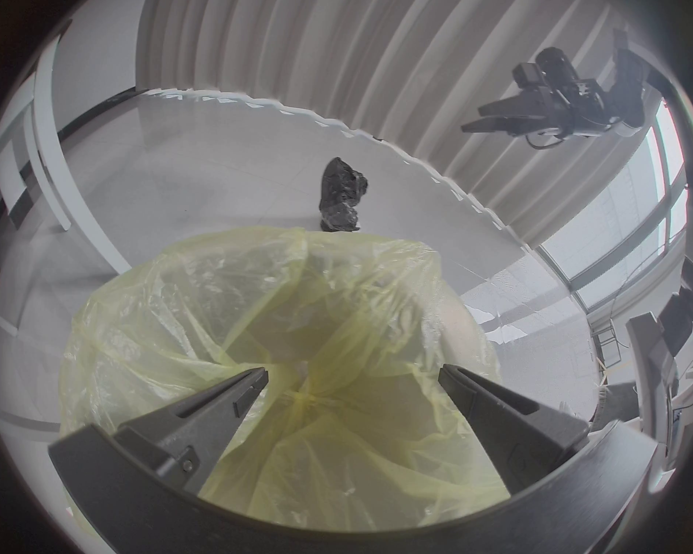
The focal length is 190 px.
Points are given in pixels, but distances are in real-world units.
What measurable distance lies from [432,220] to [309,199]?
1.667 ft

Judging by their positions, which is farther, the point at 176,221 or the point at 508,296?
the point at 508,296

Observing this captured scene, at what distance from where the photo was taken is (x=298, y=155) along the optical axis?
64.5 centimetres

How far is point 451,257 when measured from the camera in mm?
644

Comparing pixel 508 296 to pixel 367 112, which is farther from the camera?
pixel 367 112

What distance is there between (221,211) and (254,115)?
781mm

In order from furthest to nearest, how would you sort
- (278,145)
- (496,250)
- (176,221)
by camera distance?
1. (496,250)
2. (278,145)
3. (176,221)

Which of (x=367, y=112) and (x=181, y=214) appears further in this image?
(x=367, y=112)

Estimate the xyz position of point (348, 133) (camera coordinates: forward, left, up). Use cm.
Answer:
(97.3, -1.2, 84.9)

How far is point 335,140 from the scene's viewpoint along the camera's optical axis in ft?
2.771

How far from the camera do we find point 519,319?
623 millimetres

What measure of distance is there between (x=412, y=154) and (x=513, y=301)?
3.320 feet

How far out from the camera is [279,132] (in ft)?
2.328

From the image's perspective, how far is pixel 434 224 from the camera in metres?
0.721

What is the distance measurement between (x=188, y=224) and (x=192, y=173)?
0.710 ft

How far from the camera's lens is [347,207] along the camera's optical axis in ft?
1.280

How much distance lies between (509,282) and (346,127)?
4.009 ft

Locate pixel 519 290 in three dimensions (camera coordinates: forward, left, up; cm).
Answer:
(75.2, -85.9, -6.7)

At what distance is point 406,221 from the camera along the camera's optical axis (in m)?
0.652

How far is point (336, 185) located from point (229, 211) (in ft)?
0.878

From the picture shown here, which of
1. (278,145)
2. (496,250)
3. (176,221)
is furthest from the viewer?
(496,250)

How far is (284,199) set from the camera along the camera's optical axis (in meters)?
0.492

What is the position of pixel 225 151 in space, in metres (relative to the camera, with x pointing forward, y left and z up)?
(0.518, 0.416, 0.429)
